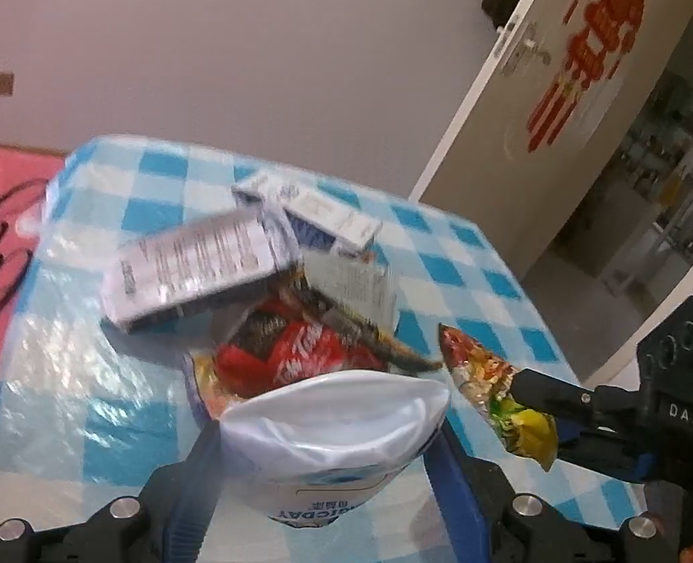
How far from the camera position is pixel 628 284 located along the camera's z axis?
3345 millimetres

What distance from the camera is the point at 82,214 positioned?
313 millimetres

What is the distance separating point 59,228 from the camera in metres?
0.288

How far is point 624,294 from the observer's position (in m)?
3.395

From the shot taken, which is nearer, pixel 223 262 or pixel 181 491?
pixel 181 491

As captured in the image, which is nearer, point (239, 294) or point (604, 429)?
point (604, 429)

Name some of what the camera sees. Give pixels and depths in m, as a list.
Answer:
- open white door [555, 58]: 1.090 m
- red paper decoration [589, 51]: 1.120 m

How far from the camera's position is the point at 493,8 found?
117.1 cm

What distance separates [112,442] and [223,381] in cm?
7.9

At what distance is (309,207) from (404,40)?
50.57 inches

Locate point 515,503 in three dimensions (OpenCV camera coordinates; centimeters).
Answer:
(3.7, 4.6, 7.3)

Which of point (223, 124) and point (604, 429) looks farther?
point (223, 124)

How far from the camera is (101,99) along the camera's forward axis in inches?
47.13

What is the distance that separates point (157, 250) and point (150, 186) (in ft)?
0.548

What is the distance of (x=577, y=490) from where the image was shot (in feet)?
1.051

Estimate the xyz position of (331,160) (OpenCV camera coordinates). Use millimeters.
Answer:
(-57, -486, 1605)

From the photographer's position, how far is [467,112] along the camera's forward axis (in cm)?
113.2

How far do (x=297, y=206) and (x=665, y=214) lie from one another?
3.958 metres
